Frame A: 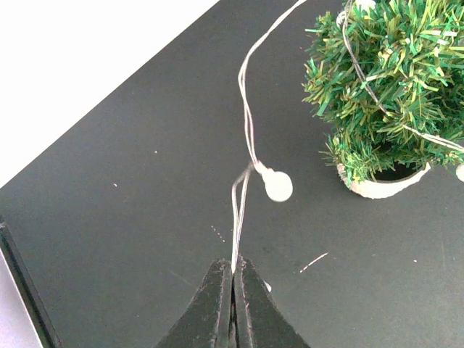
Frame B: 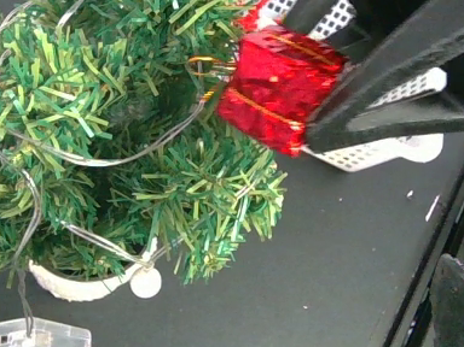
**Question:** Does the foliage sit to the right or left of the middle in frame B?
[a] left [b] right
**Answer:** [a]

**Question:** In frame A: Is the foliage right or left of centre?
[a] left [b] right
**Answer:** [b]

